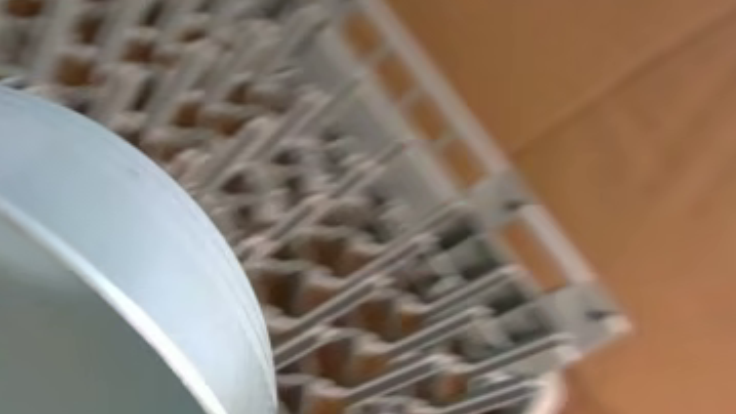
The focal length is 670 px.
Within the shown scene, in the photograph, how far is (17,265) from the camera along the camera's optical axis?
12.0 centimetres

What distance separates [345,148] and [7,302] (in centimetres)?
37.9

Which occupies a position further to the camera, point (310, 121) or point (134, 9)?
point (310, 121)

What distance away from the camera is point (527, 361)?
19.32 inches

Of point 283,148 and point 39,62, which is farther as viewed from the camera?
point 283,148

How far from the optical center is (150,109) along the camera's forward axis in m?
0.416

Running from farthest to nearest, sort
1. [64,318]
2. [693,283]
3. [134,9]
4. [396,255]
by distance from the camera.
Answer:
[693,283], [396,255], [134,9], [64,318]

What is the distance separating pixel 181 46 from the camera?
0.451m

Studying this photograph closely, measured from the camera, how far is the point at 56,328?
125 millimetres

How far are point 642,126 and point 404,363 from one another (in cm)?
24.3

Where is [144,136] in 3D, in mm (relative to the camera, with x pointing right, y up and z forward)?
(-139, 44, 400)

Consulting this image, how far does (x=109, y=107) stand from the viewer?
392 mm

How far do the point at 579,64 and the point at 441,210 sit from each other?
0.144 m

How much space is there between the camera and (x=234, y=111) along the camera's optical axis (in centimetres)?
45.7

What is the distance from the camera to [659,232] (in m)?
0.534

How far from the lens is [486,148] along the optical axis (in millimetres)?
487

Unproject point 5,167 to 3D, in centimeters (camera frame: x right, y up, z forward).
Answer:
(-4.1, 0.5, 7.0)

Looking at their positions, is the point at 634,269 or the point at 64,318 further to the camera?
the point at 634,269

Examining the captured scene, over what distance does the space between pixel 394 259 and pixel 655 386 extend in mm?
262

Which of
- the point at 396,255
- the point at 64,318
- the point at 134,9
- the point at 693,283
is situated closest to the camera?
the point at 64,318

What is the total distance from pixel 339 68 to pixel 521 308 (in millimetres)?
221

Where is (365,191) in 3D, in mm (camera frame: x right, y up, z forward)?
(-3, 11, 489)

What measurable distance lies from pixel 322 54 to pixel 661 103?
0.239 metres
